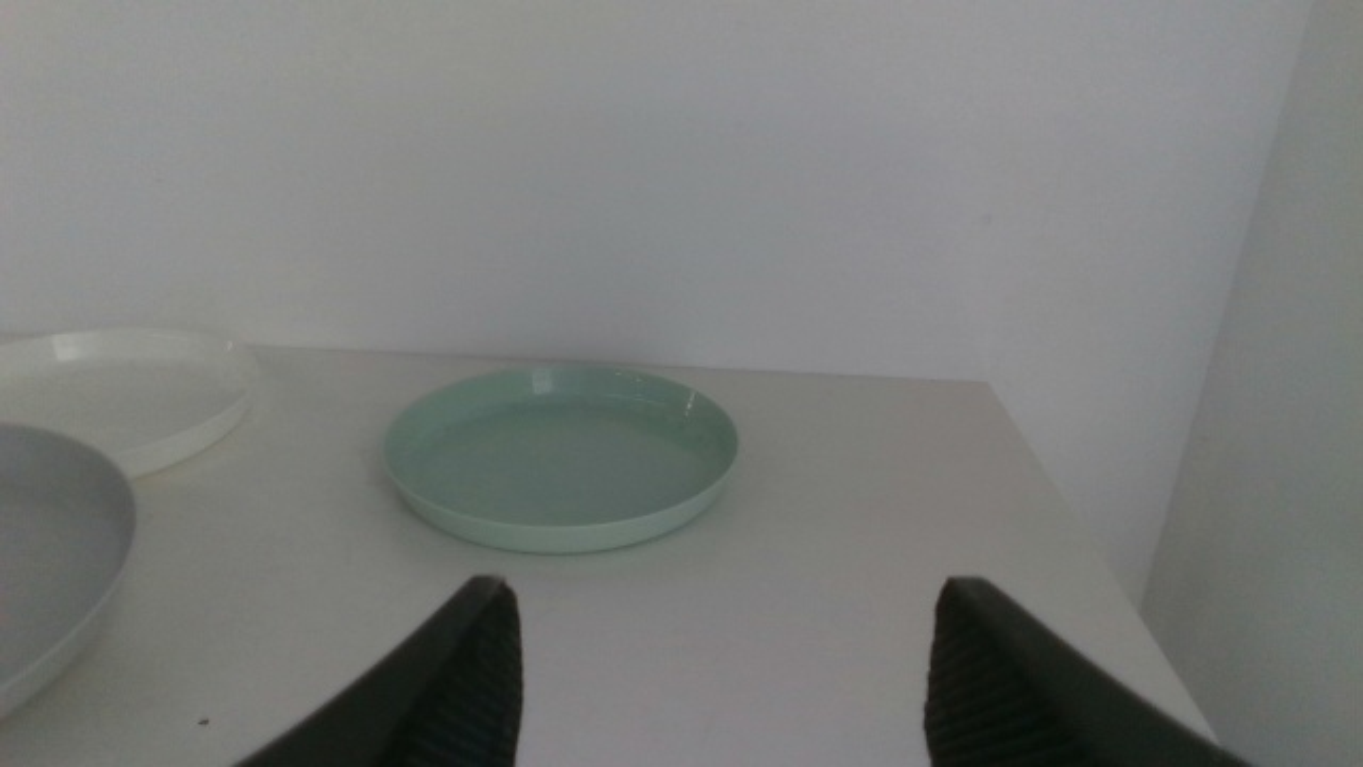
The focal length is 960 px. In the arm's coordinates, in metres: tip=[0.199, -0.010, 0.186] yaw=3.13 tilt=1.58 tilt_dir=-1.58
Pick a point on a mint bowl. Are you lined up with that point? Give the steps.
Mint bowl: at (559, 452)
Going straight down, the gripper lands: below the image
Gap right in the image ≈ -0.076 m
Gap up in the image ≈ 0.391 m
Image right, in the arm's axes = (cos(yaw), sin(yaw)) = (cos(3.13), sin(3.13)) = (-1.000, 0.012)
Image up, in the arm's axes = (-sin(yaw), cos(yaw)) = (-0.012, -1.000)
Move = gap right · image right + gap up · image up = -0.076 · (-1.000, 0.012) + 0.391 · (-0.012, -1.000) = (0.071, -0.392) m
Target = tip + move = (0.199, -0.010) + (0.071, -0.392) = (0.270, -0.402) m
Distance to move = √(0.071² + (-0.392)²) = 0.398 m
Lined up (within 0.02 m)? 0.398 ≥ 0.02, so no
